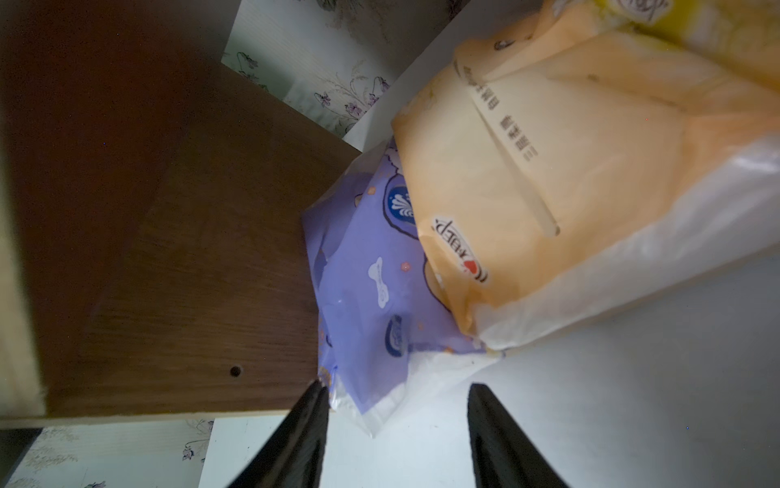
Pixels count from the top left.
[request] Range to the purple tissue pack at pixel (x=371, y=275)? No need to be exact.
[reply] Roughly 5 inches
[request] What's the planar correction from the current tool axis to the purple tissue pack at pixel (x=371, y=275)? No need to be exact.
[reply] Left 0 inches; up 1 inch
